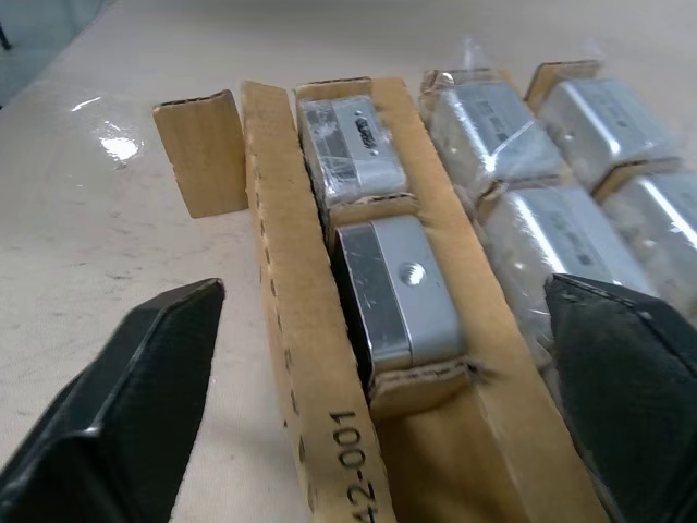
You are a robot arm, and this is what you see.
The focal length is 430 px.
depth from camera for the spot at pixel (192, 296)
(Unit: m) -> The distance from the camera to the spot at pixel (192, 296) is 0.083 metres.
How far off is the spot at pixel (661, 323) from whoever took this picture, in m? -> In camera coordinates, the spot at pixel (661, 323) has a depth of 0.067 metres.
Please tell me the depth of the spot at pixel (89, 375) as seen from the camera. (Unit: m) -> The spot at pixel (89, 375) is at a depth of 0.061 metres.
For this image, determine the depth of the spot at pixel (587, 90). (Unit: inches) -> From where the picture was taken, the spot at pixel (587, 90) is about 5.9 inches away.
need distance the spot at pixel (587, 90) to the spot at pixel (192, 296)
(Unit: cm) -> Measured in 3D, the distance from the spot at pixel (587, 90) to the spot at pixel (192, 296) is 14.9 centimetres.
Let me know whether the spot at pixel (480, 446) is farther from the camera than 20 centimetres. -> no
